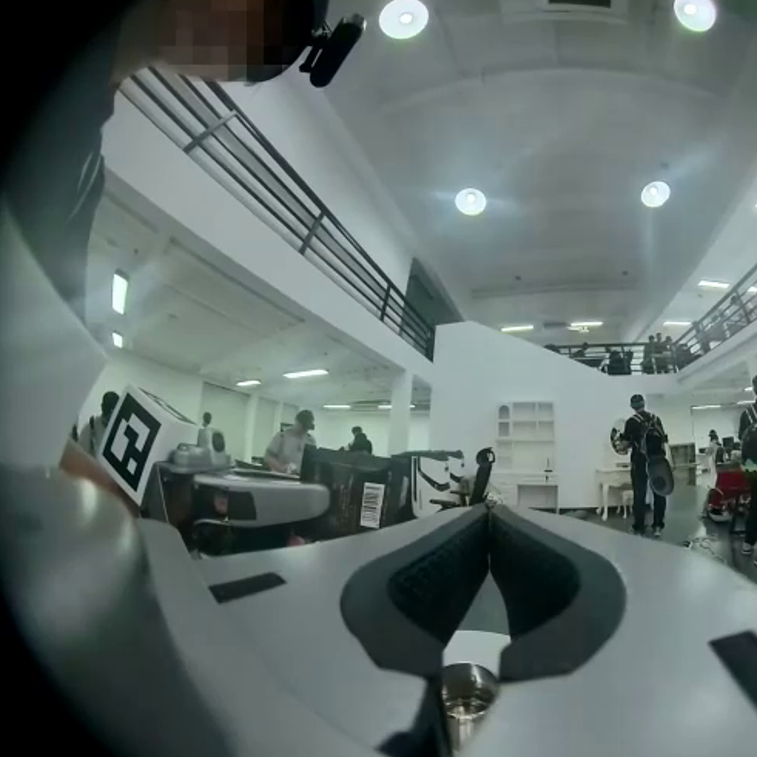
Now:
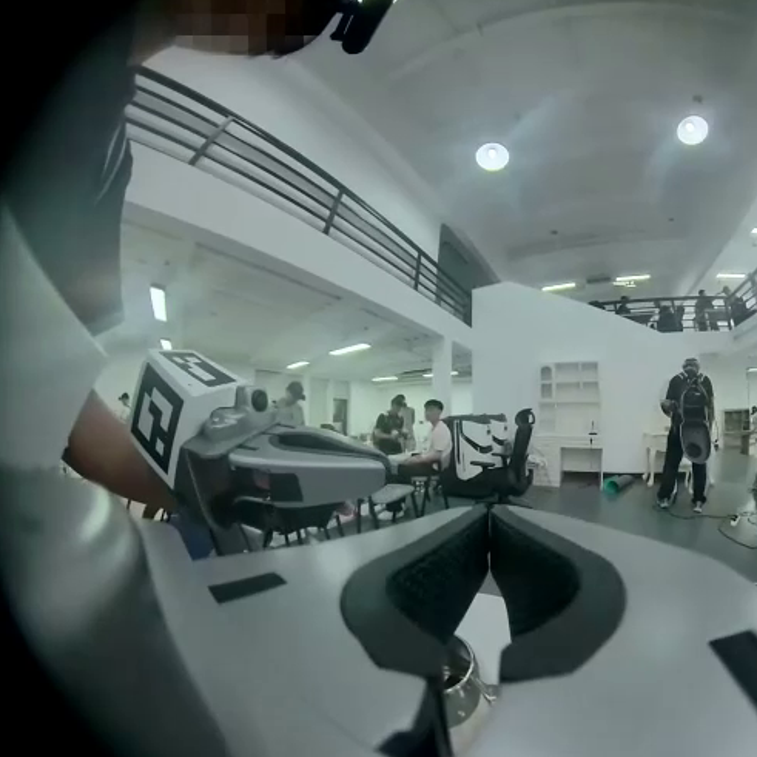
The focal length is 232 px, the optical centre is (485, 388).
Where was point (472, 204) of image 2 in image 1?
[444, 243]
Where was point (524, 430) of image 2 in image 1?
[485, 468]
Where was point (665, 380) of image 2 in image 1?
[617, 419]
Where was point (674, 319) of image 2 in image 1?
[623, 363]
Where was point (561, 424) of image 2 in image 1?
[518, 462]
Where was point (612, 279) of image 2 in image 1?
[567, 325]
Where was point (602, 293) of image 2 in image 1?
[557, 337]
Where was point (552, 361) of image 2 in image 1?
[510, 401]
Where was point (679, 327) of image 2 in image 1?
[627, 371]
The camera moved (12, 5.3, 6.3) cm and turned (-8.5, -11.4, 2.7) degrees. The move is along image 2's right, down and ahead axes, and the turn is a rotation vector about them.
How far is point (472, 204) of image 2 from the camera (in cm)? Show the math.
Match in image 1: (444, 243)
Lens distortion: too large to triangulate
Depth ≈ 529.3 cm
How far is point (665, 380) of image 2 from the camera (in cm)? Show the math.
Match in image 1: (617, 419)
Lens distortion: too large to triangulate
Depth ≈ 405.2 cm
